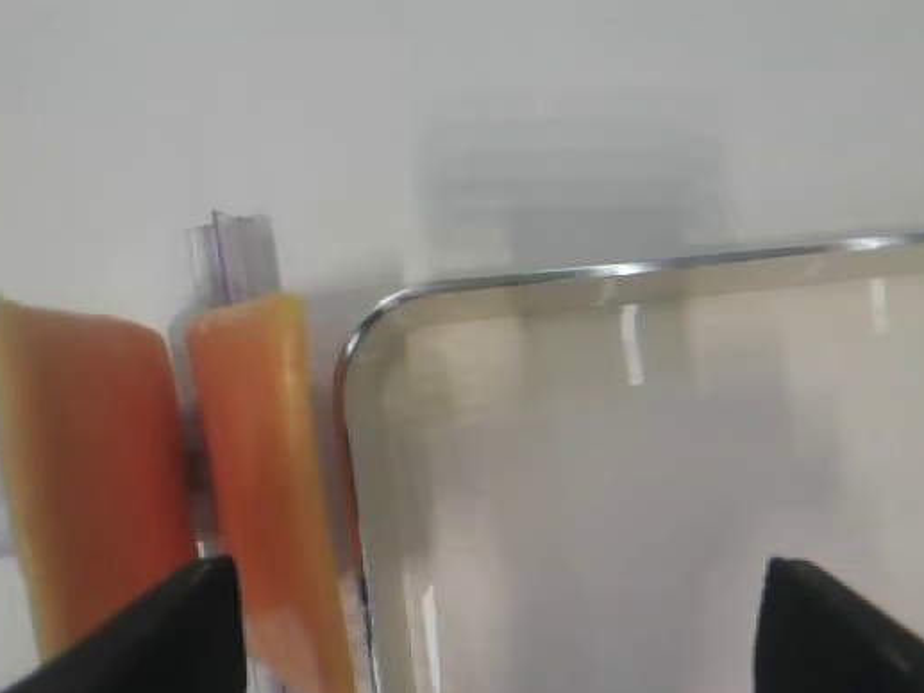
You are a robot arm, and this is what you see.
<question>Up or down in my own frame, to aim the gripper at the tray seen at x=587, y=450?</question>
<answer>Down.</answer>
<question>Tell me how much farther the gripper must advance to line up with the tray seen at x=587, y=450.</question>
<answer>0.126m.</answer>
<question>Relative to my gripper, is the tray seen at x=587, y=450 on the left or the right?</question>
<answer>Right.</answer>
